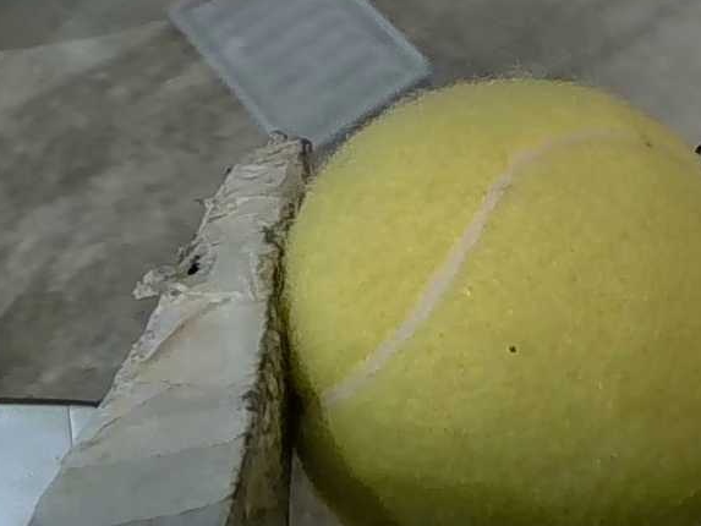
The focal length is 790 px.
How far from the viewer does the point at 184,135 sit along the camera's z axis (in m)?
0.873

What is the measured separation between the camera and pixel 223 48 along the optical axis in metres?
0.914

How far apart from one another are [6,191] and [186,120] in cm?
20.1

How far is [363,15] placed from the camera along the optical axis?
905 mm

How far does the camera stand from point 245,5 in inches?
36.84

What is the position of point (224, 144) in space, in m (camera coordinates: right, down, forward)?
(-0.132, -0.126, 0.850)

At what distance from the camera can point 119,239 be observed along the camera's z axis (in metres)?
0.833

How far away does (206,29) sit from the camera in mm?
927

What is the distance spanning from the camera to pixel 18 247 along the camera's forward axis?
0.845 m

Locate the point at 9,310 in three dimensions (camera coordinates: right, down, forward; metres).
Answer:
(-0.334, 0.045, 0.819)

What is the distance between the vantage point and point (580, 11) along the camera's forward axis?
87.1cm

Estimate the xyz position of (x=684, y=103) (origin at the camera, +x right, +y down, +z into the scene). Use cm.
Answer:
(35.9, -17.1, 80.5)

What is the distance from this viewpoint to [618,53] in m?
0.841
